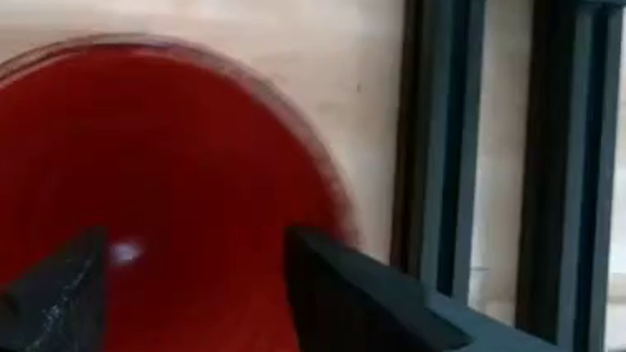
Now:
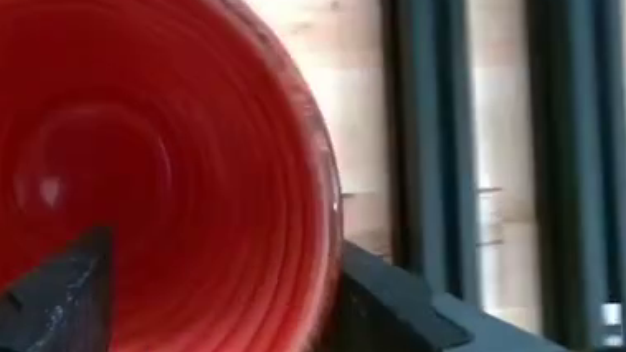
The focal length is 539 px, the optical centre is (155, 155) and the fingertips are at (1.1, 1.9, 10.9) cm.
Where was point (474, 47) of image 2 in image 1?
[480, 137]
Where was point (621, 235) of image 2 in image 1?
[593, 310]
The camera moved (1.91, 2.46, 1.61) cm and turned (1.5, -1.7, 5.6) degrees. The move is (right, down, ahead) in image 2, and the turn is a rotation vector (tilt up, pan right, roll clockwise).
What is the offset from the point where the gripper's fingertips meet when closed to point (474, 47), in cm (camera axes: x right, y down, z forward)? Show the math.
Same point in image 1: (480, 137)
Lens distortion: small
Corrected for the turn = (480, 137) rotated by (-1.5, 1.7, -5.6) degrees = (499, 118)
Shift in y = 118 − 47 = 71 px
Pixels from centre = 118 − 155 = -37 px
Depth = (focal length × move down − pixels from centre × move ahead) ÷ shift = (539 × 2.46 − (-37) × 1.61) ÷ 71 = (1325.94 − (-59.57)) ÷ 71 = 1385.51 ÷ 71 = 19.5 cm
Right of the camera ≈ 11.7 cm
Down from the camera ≈ -4.0 cm
From the fingertips = (right, down, depth) − fingertips = (11.7, -4.0, 19.5) − (1.1, 1.9, 10.9) = (10.6, -5.9, 8.6) cm
If I closed now, would that point be between the fingertips? no
